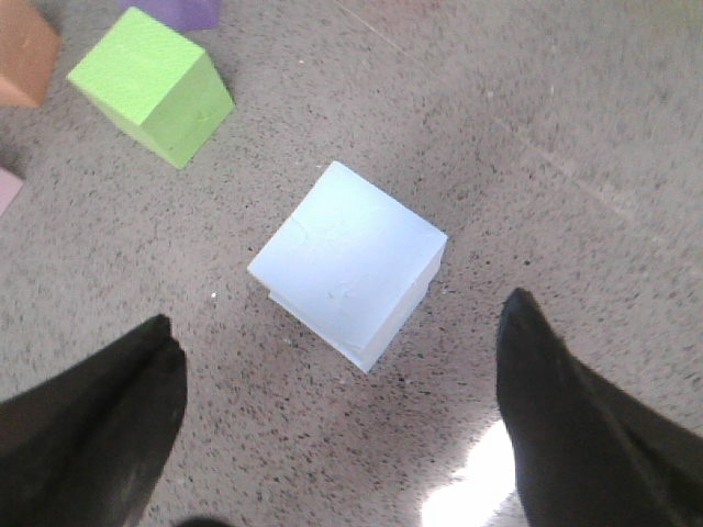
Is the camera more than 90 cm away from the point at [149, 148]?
No.
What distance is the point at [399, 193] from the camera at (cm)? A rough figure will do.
35 cm.
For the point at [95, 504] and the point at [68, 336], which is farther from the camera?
The point at [68, 336].
